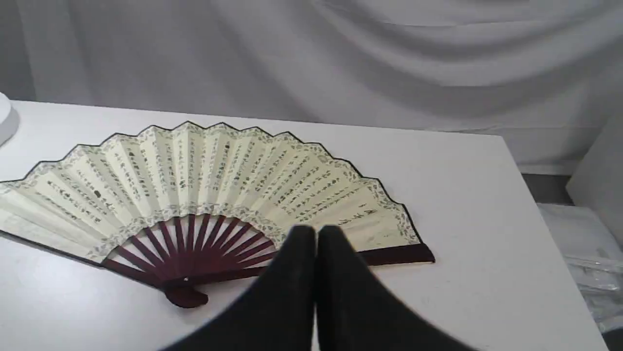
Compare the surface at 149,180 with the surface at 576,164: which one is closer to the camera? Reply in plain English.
Pretty sure it's the surface at 149,180.
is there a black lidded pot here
nope
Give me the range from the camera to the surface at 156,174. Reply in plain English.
It's about 64.2 cm away.
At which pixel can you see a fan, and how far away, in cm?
204,180, 64.3 cm
